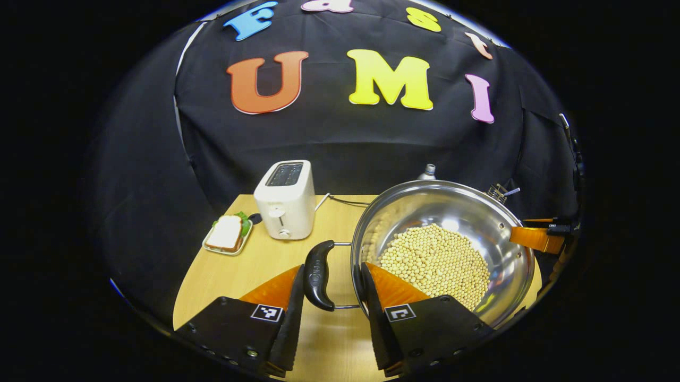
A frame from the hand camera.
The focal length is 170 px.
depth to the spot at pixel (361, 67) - 46.9 cm
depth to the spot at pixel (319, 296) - 10.0 cm
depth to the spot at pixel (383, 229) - 20.1 cm
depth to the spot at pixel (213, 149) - 55.8 cm
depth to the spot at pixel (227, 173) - 63.0 cm
